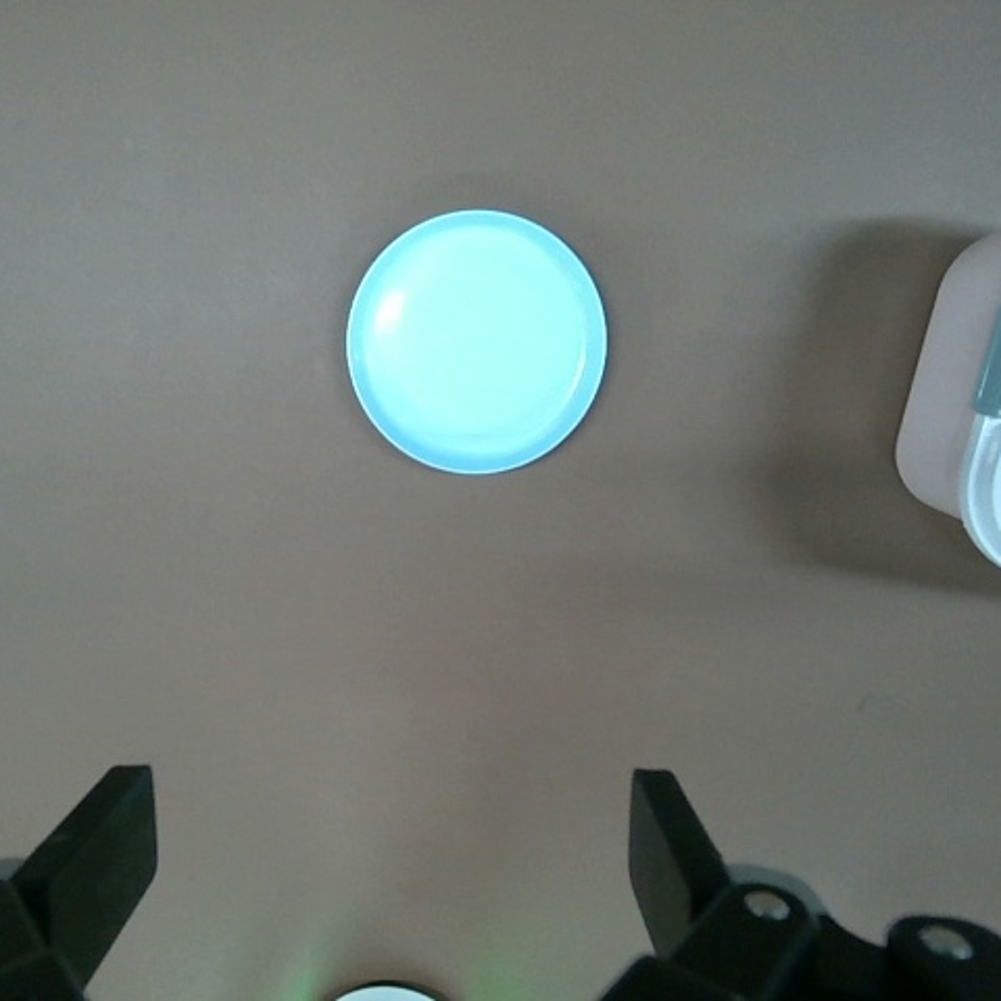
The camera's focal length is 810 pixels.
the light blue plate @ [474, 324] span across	19 centimetres
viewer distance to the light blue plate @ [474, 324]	59 centimetres
